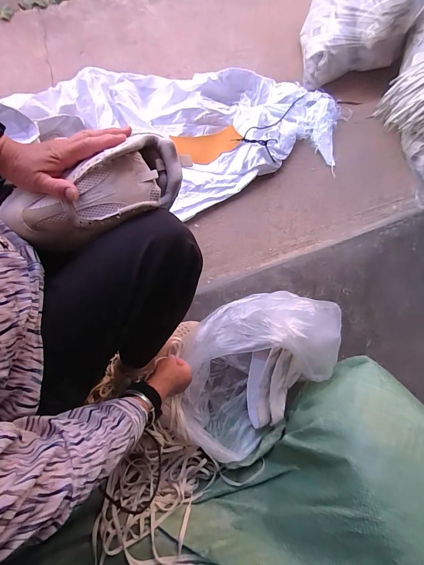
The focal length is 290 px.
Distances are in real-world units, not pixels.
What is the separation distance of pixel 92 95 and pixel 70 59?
315 millimetres

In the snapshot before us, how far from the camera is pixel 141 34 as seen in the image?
1.007 m

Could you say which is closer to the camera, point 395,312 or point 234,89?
point 395,312

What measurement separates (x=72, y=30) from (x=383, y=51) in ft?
3.413

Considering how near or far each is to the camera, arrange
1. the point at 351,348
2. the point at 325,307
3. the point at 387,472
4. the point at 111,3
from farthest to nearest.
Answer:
the point at 111,3
the point at 351,348
the point at 325,307
the point at 387,472

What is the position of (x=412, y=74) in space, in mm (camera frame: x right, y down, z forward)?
(560, -591, 888)

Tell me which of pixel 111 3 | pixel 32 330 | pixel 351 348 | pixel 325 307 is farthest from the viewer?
pixel 111 3

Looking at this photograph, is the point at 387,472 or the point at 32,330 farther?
the point at 387,472

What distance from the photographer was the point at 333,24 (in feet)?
3.093

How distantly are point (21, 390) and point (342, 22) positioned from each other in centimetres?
125.7

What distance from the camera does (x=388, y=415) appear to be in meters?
0.543

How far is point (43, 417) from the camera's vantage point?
1.035ft

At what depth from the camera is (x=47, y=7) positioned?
99.8cm

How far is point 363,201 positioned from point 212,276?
0.519 m

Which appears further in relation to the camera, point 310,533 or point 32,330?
point 310,533

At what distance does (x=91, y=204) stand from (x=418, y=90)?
987 mm

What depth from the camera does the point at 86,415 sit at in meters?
0.370

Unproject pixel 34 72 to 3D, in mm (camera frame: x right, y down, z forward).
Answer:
(-611, -717, 940)

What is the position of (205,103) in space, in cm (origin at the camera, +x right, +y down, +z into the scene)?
(-2.8, -54.8, 89.5)

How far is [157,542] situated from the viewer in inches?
21.49

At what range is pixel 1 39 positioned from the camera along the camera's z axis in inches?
37.71

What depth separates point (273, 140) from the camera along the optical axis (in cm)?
86.8

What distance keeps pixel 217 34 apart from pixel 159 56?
24.5 cm
